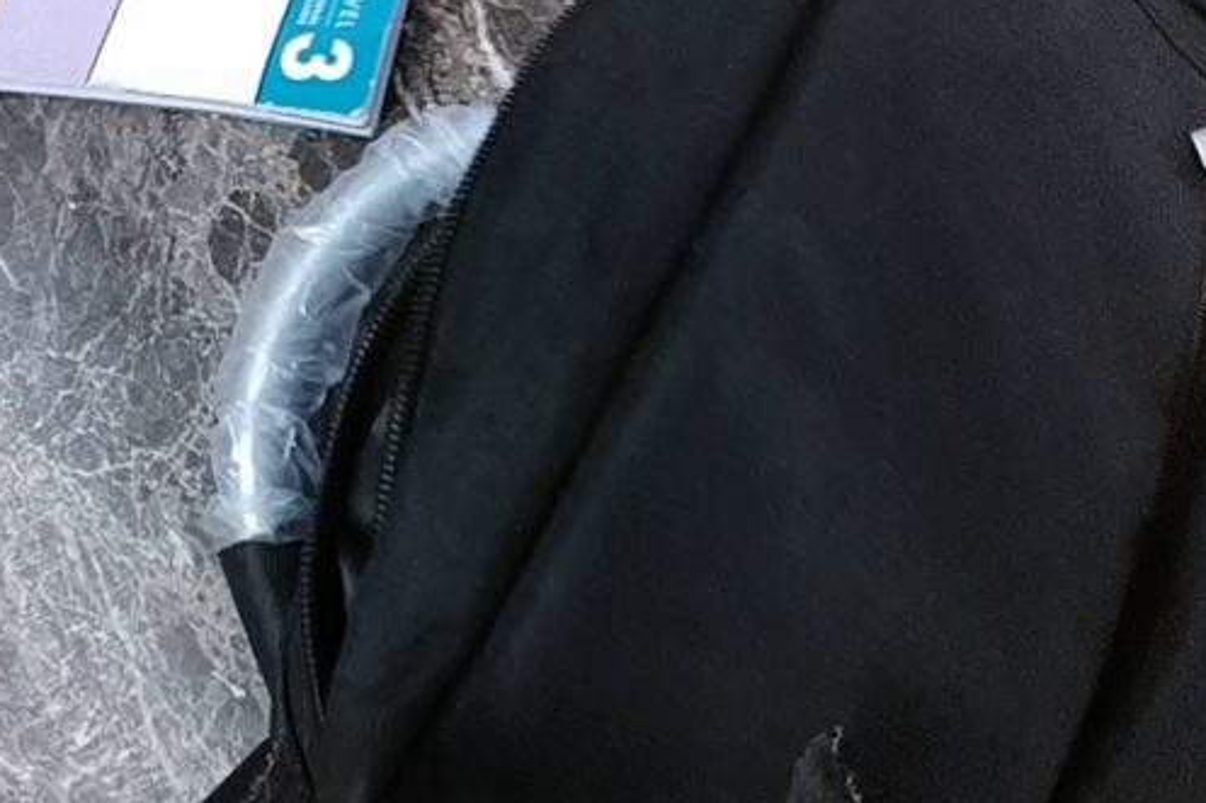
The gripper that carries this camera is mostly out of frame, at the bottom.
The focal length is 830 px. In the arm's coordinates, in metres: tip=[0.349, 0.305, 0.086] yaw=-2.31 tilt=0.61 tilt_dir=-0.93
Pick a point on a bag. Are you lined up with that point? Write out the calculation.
Bag: at (816, 333)
Where the gripper would land, going straight down: (537, 759)
Error right in the image ≈ 0.041 m
Error up in the image ≈ 0.062 m
Image right, in the arm's axes = (cos(yaw), sin(yaw)) = (cos(-2.31), sin(-2.31)) = (-0.674, -0.739)
Image up, in the arm's axes = (-sin(yaw), cos(yaw)) = (0.739, -0.674)
Move = error right × image right + error up × image up = 0.041 × (-0.674, -0.739) + 0.062 × (0.739, -0.674) = (0.018, -0.072) m
Goal = tip + move = (0.349, 0.305) + (0.018, -0.072) = (0.367, 0.233) m
Distance to move = √(0.018² + (-0.072)²) = 0.074 m
Lined up (within 0.02 m)? 0.074 ≥ 0.02, so no
